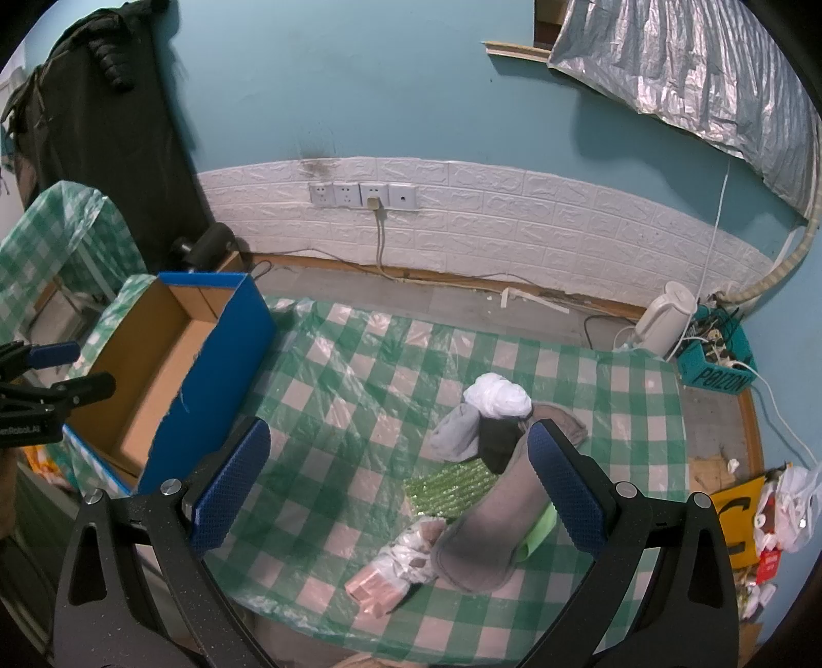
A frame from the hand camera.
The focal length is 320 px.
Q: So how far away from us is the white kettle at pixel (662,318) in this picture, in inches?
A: 24.9 in
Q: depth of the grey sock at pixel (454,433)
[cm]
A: 31.6 cm
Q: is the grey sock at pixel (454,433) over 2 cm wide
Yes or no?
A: yes
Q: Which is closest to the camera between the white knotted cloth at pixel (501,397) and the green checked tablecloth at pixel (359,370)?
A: the white knotted cloth
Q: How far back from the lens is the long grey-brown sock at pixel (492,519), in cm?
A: 22.6 cm
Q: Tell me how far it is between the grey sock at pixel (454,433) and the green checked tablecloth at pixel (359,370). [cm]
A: 15.2 cm
